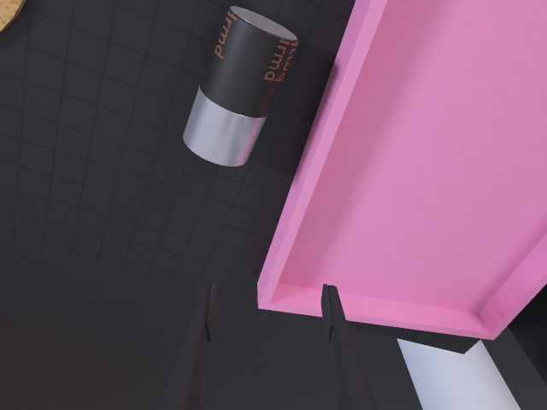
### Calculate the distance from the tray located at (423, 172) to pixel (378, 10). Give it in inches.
3.9 inches.

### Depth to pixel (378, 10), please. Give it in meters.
0.156 meters.

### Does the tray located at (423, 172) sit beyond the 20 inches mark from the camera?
No.

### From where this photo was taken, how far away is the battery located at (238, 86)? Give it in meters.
0.159 meters.

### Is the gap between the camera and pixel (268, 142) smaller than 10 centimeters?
No.

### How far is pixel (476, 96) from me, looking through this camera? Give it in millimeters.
199 millimeters.

